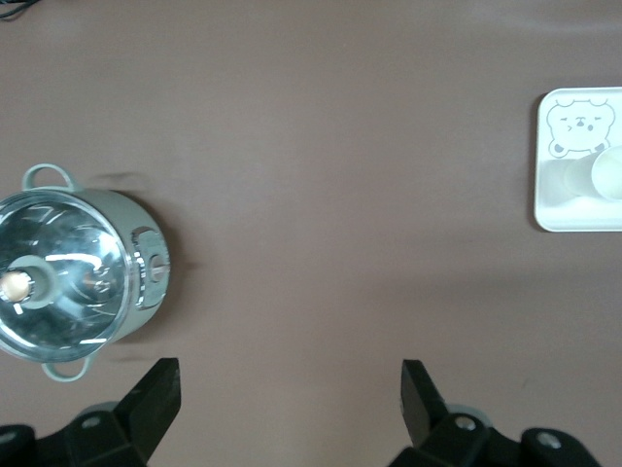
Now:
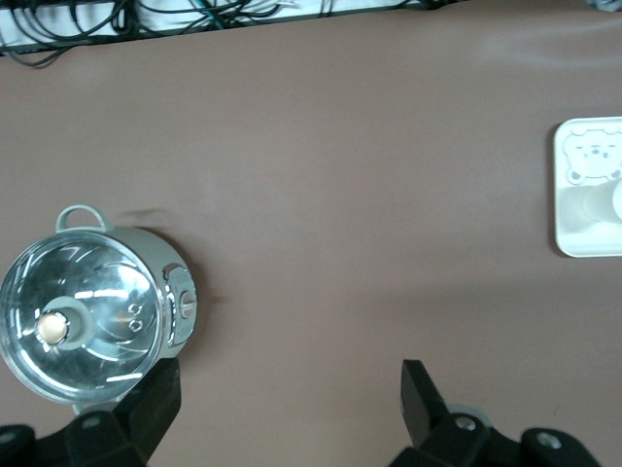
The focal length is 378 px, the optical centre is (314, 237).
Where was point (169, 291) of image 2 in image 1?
[139, 255]
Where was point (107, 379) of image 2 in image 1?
[74, 341]
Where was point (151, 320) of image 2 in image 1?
[122, 284]
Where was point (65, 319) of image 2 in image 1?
[30, 278]
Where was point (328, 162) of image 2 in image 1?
[305, 128]
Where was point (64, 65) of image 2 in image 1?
[33, 18]
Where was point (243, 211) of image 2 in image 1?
[218, 176]
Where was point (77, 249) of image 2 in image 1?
[48, 210]
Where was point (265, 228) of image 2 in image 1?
[241, 194]
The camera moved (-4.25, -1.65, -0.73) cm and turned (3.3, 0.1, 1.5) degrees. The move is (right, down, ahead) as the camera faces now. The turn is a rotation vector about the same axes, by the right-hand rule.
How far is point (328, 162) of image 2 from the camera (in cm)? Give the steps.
In image 1: (305, 128)
Lens distortion: small
With the camera's turn undone = (305, 128) rotated by (-3.3, -0.1, -1.5) degrees = (302, 151)
Parallax in x = 302 − 328 = -26 px
Pixels from centre = 302 − 314 = -12 px
Depth = (focal length × move right − pixels from centre × move ahead) / parallax = (378 × (-4.25) − (-12) × (-0.73)) / (-26) = (-1606.5 − 8.76) / (-26) = -1615.26 / (-26) = 62.1 cm
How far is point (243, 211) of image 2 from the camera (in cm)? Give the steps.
In image 1: (218, 176)
Lens distortion: small
With the camera's turn undone = (218, 176) rotated by (-3.3, -0.1, -1.5) degrees = (217, 201)
Parallax in x = 217 − 243 = -26 px
Pixels from centre = 217 − 314 = -97 px
Depth = (focal length × move right − pixels from centre × move ahead) / parallax = (378 × (-4.25) − (-97) × (-0.73)) / (-26) = (-1606.5 − 70.81) / (-26) = -1677.31 / (-26) = 64.5 cm
